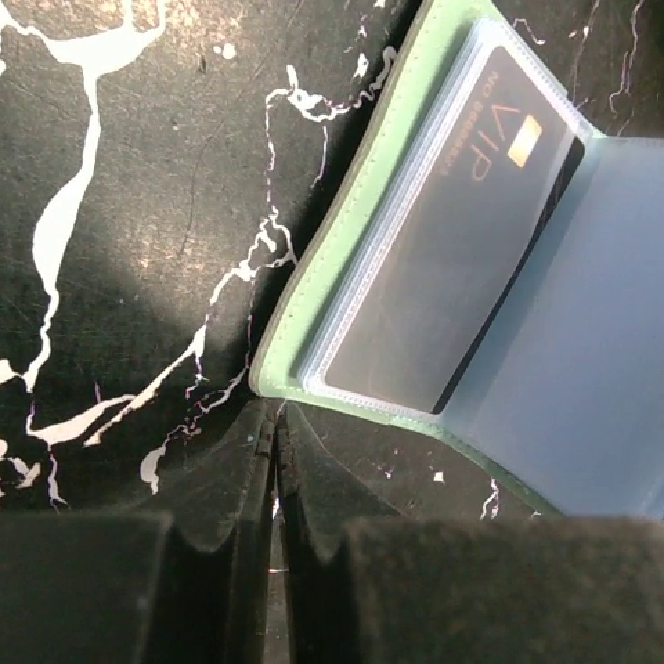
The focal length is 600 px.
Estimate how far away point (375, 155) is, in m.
0.132
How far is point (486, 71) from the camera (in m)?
0.132
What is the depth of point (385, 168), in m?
0.134
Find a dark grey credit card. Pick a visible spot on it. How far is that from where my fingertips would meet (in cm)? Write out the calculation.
Where the fingertips would meet: pixel (272, 409), depth ≈ 14.9 cm
Dark grey credit card: pixel (511, 155), depth ≈ 14.6 cm
Forward = object depth - fingertip depth = 14.6 - 14.9 = -0.3 cm
Right of the fingertips ≈ 5.9 cm
Down from the fingertips ≈ -6.3 cm
Distance = √(forward² + right² + down²) = √((-0.3)² + 5.9² + (-6.3)²) = 8.6 cm
